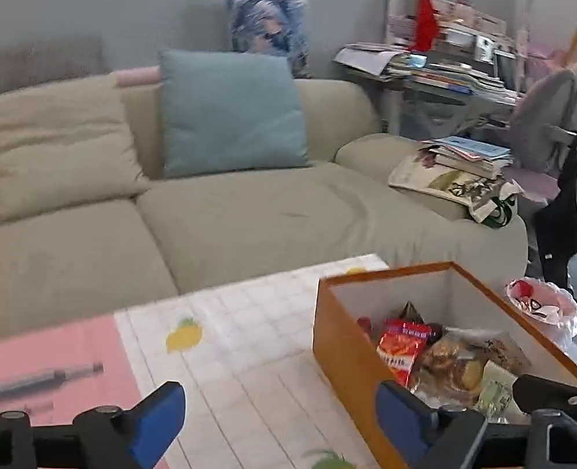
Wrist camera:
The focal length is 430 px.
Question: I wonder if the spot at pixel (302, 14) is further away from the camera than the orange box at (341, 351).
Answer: yep

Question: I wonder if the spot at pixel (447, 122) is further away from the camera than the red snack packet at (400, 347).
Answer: yep

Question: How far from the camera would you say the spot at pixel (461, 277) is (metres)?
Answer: approx. 0.562 m

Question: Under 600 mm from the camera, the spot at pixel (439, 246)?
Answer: nope

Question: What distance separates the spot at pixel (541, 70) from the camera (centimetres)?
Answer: approx. 181.1 cm

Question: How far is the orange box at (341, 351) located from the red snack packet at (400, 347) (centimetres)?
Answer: approx. 8.7 cm

